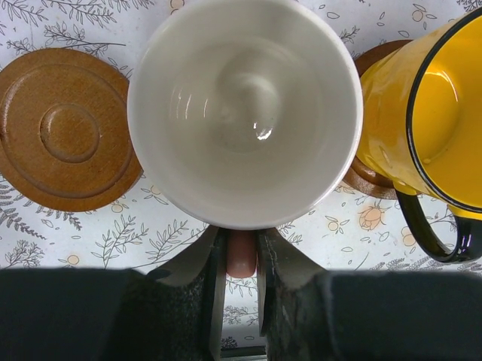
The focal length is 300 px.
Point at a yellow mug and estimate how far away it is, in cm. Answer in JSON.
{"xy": [422, 131], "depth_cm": 20.2}
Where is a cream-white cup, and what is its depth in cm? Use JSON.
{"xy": [245, 103], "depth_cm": 14.5}
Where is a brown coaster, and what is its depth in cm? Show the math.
Location: (68, 156)
Edge pixels: (70, 50), (70, 210)
Span in pixels = 210 - 50 = 160 px
Real span: about 10.8 cm
Distance from the camera = focal length * real span / span in pixels = 300 * 10.8 / 160 = 20.2 cm
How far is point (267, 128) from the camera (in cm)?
14.9
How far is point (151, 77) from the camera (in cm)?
10.2
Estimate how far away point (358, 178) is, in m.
0.215
